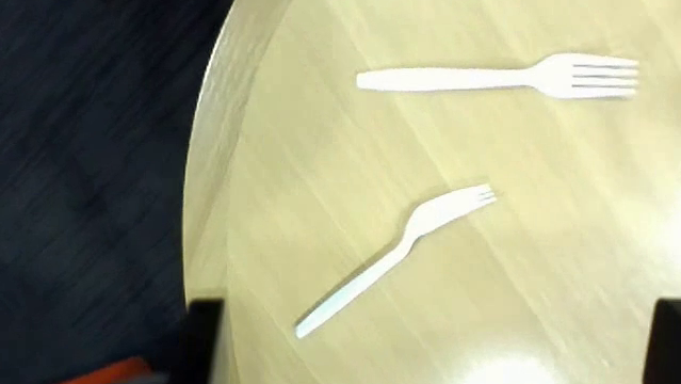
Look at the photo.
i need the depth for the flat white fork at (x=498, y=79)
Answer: That's 48.1 centimeters.
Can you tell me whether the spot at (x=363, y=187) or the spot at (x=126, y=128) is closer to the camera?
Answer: the spot at (x=363, y=187)
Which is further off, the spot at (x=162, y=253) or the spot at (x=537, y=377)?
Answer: The spot at (x=162, y=253) lies farther out.
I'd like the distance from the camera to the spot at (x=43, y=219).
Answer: 108.0 centimeters, roughly.
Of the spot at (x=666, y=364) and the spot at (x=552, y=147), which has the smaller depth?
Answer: The spot at (x=666, y=364).
